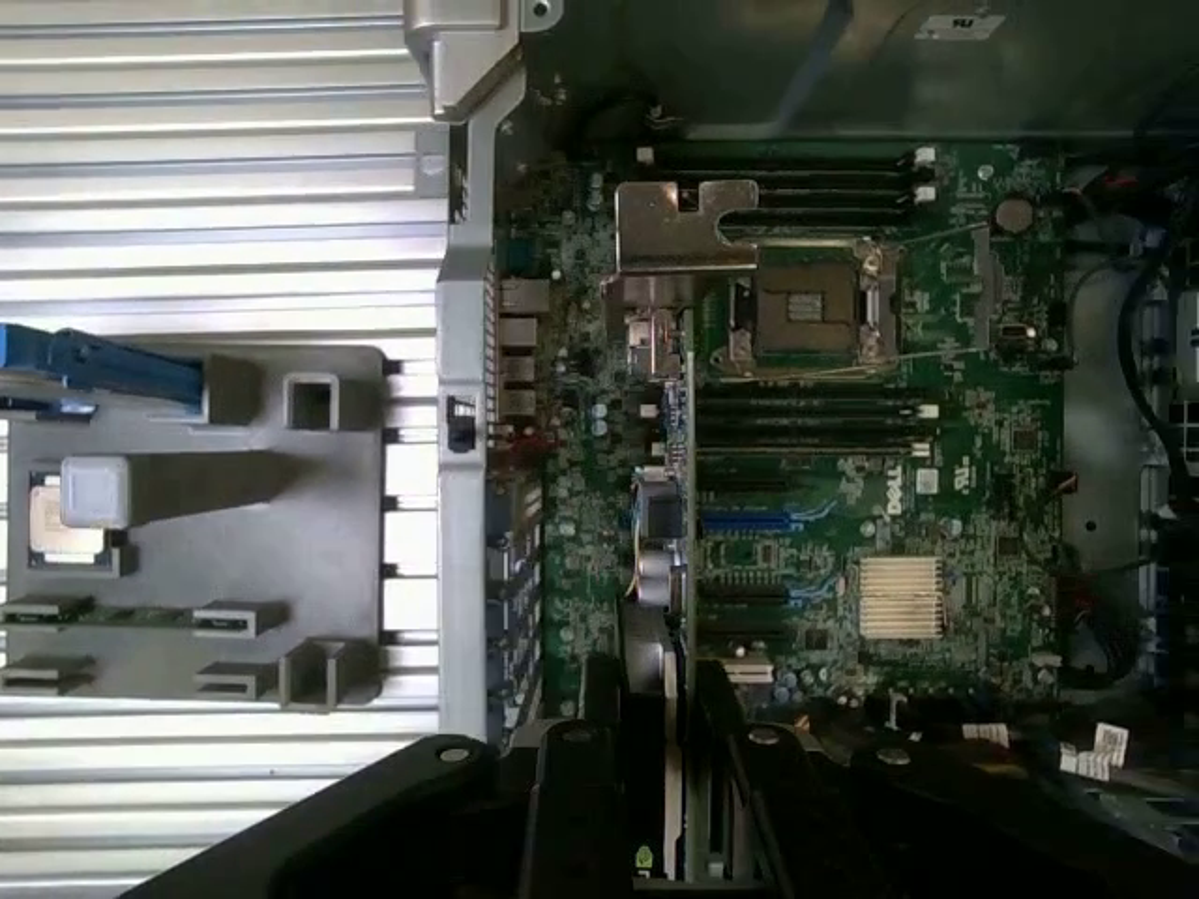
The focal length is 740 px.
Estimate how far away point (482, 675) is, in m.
0.257
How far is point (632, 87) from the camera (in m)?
0.347
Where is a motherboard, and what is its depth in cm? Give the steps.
Pixel: (875, 486)
Opposite edges: (774, 144), (799, 706)
Apparent span = √((799 - 774)² + (706 - 144)²) = 563 px
Actual span ≈ 30.3 cm
Depth = focal length · actual span / apparent span = 740 · 30.3 / 563 = 39.8 cm
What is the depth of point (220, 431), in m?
0.428
